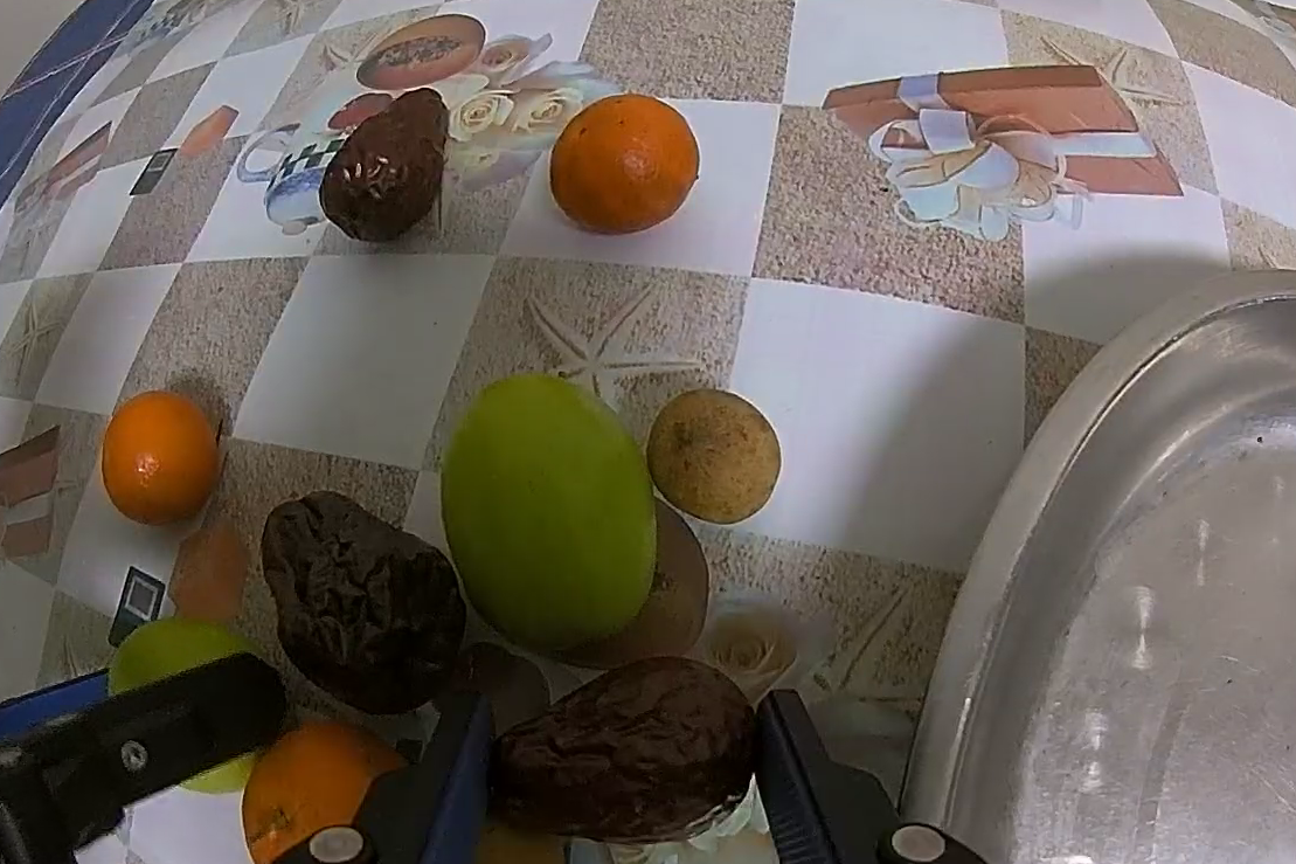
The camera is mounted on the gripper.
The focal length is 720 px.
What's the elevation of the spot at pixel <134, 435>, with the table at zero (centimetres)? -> about 3 centimeters
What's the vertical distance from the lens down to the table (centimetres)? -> about 14 centimeters
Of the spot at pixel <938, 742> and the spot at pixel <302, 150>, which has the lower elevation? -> the spot at pixel <302, 150>
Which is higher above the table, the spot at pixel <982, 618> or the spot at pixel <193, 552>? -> the spot at pixel <982, 618>
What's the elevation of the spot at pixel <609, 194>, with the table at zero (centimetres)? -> about 2 centimeters
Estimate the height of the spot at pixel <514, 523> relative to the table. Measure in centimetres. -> about 3 centimeters
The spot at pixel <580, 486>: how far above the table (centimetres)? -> about 3 centimeters
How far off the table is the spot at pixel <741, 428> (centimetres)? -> about 2 centimeters
